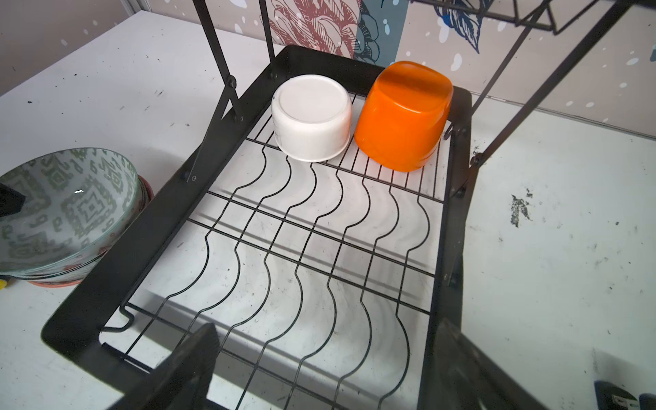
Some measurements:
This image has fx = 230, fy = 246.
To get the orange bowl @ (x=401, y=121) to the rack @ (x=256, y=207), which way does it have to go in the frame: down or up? down
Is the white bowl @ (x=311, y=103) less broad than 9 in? yes
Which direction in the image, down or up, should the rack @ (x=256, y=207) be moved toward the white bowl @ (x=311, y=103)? up
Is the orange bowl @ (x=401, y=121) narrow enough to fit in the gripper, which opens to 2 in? no
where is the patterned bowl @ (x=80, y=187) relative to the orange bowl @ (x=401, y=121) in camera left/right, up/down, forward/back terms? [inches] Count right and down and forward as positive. [-13.4, 2.7, -0.6]
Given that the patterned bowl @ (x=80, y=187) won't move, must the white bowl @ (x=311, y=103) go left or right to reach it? left
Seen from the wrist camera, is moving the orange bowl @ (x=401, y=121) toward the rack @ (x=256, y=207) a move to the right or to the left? left
